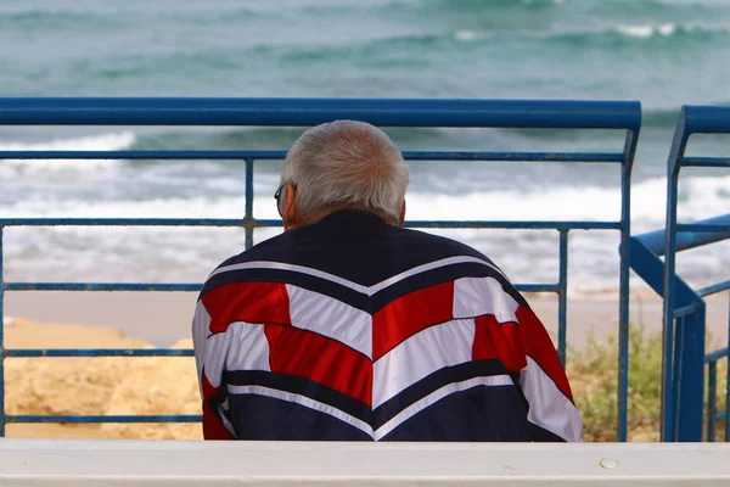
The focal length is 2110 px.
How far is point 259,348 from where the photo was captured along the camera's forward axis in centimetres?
327

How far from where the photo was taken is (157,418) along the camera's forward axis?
16.3ft

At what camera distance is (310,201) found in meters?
3.77

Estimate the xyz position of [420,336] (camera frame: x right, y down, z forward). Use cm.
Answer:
(8, 14, 315)

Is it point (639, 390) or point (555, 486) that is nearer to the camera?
point (555, 486)

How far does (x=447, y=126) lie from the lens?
480cm

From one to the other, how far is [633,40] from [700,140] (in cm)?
618

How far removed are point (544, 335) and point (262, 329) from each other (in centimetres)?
48

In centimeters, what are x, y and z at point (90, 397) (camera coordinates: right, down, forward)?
(-149, 84, 1146)

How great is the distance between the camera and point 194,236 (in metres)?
22.6

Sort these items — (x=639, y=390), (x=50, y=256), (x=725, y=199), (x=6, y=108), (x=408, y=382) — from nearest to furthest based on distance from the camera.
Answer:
(x=408, y=382) → (x=6, y=108) → (x=639, y=390) → (x=50, y=256) → (x=725, y=199)

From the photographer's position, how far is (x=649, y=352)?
11.7m

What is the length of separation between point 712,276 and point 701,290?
15.3 meters

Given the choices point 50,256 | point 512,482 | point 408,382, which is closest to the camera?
point 512,482

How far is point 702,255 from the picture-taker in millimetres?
21156

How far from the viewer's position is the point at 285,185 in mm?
3943

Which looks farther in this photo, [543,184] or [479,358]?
[543,184]

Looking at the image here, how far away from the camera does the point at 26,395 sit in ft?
36.0

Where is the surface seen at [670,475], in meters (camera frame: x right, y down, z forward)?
(0.23, 0.18, 1.61)

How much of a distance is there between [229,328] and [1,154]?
156 cm

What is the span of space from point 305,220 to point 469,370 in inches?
29.3

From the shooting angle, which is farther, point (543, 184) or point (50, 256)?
point (543, 184)

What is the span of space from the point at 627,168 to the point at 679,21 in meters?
33.3
